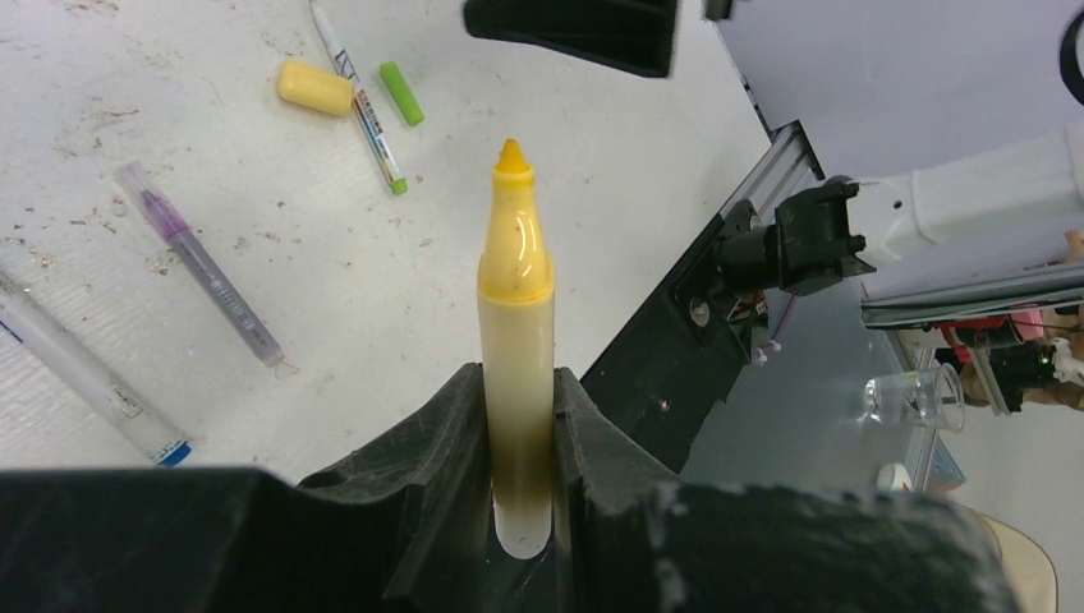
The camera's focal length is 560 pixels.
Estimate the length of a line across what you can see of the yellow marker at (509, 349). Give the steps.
Actual span ≈ 1.3 cm
Endpoints: (482, 349), (552, 349)
Apparent span = 552 − 482 = 70 px
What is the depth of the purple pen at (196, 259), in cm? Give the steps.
Actual span ≈ 12.1 cm
Endpoints: (123, 166), (277, 363)
Apparent span = √((277 − 123)² + (363 − 166)²) = 250 px
Depth = focal length × actual span ÷ apparent span = 560 × 12.1 ÷ 250 = 27.1 cm
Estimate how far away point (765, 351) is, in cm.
61.2
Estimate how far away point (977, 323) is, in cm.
83.0
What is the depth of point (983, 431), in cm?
255.2
